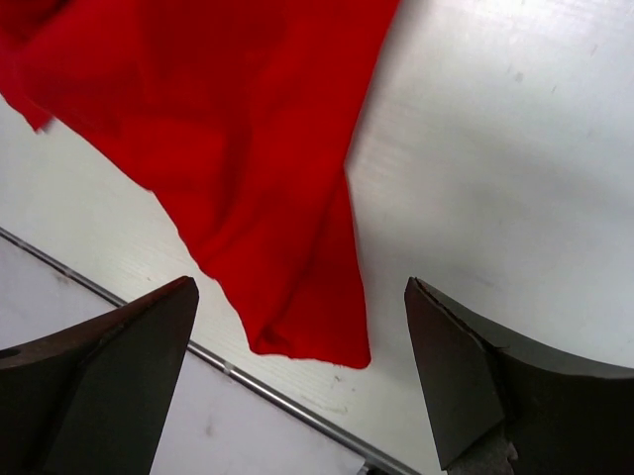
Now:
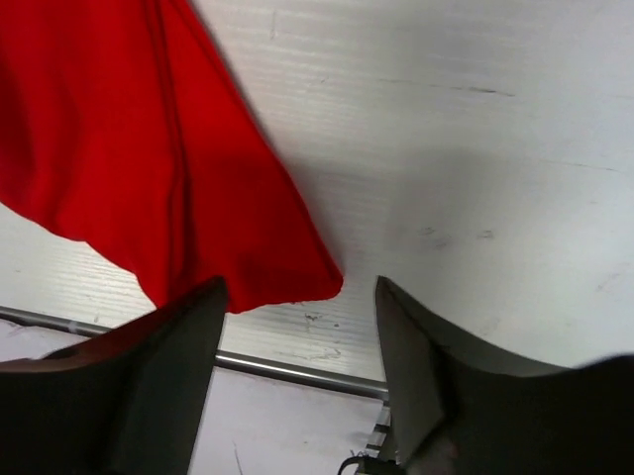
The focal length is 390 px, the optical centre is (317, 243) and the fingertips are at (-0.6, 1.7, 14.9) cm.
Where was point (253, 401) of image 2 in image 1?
[266, 428]
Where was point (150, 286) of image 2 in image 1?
[250, 333]
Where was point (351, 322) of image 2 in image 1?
[364, 390]
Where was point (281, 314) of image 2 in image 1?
[319, 369]
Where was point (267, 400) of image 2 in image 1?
[279, 431]
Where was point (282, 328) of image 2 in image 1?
[315, 380]
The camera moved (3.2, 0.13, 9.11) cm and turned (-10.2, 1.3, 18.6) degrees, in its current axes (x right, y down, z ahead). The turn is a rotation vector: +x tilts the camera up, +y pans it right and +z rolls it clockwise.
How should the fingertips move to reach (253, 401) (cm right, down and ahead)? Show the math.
In image 1: (266, 428)
Lens distortion: small
With the camera's turn undone = (266, 428) rotated by (10.2, -1.3, -18.6) degrees = (308, 357)
Shift in x = 308 − 253 = 55 px
Pixels from centre = 308 − 317 = -9 px
Depth = (focal length × move right − pixels from centre × move ahead) / shift = (390 × 3.2 − (-9) × 9.11) / 55 = (1248 − (-81.99)) / 55 = 1329.99 / 55 = 24.2 cm
Right of the camera = (x − centre x) × depth / focal length = (253 − 317) × 24.2 / 390 = -4.0 cm
Down from the camera = (y − centre y) × depth / focal length = (401 − 243) × 24.2 / 390 = 9.8 cm
Offset = (right, down, depth) − fingertips = (-4.0, 9.8, 24.2) − (-0.6, 1.7, 14.9) = (-3.4, 8.1, 9.3) cm
Would the fingertips close on that exact spot? no
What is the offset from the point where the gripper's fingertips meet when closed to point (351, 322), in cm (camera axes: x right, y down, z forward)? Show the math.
In image 1: (364, 390)
Lens distortion: small
With the camera's turn undone = (364, 390) rotated by (10.2, -1.3, -18.6) degrees = (385, 296)
Shift in x = 385 − 351 = 34 px
Pixels from centre = 385 − 317 = 68 px
Depth = (focal length × move right − pixels from centre × move ahead) / shift = (390 × 3.2 − 68 × 9.11) / 34 = (1248 − 619.48) / 34 = 628.52 / 34 = 18.5 cm
Right of the camera = (x − centre x) × depth / focal length = (351 − 317) × 18.5 / 390 = 1.6 cm
Down from the camera = (y − centre y) × depth / focal length = (322 − 243) × 18.5 / 390 = 3.7 cm
Offset = (right, down, depth) − fingertips = (1.6, 3.7, 18.5) − (-0.6, 1.7, 14.9) = (2.2, 2.0, 3.6) cm
Would the fingertips close on that exact spot? no
